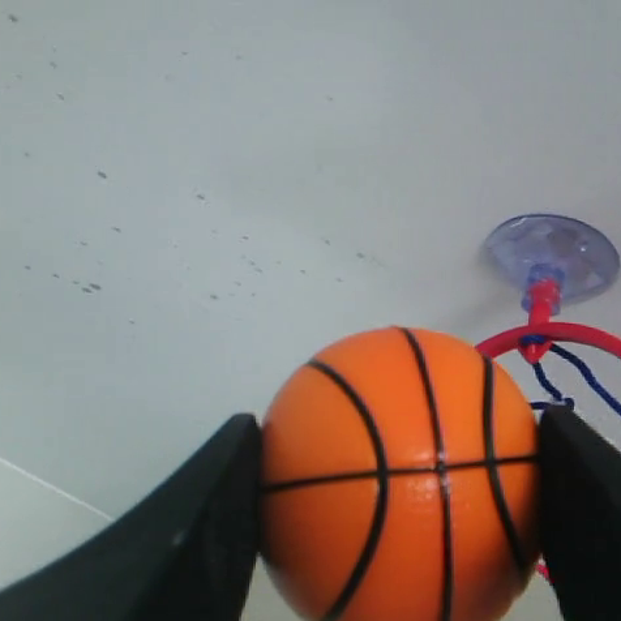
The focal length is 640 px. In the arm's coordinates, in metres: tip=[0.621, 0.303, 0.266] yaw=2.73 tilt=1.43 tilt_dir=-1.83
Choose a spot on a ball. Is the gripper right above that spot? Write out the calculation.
Ball: pixel (398, 475)
Where the gripper would land: (393, 456)
Offset right in the picture ≈ 0.012 m
Offset up in the picture ≈ -0.019 m
Picture right, in the arm's axes = (cos(yaw), sin(yaw)) = (cos(2.73), sin(2.73)) = (-0.916, 0.400)
Picture up, in the arm's axes = (-sin(yaw), cos(yaw)) = (-0.400, -0.916)
Move = offset right × picture right + offset up × picture up = 0.012 × (-0.916, 0.400) + (-0.019) × (-0.400, -0.916) = (-0.003, 0.022) m
Goal = tip + move = (0.621, 0.303) + (-0.003, 0.022) = (0.618, 0.325) m
Length of the move = √((-0.003)² + 0.022²) = 0.022 m
Lined up (within 0.02 m)? 0.022 ≥ 0.02, so no
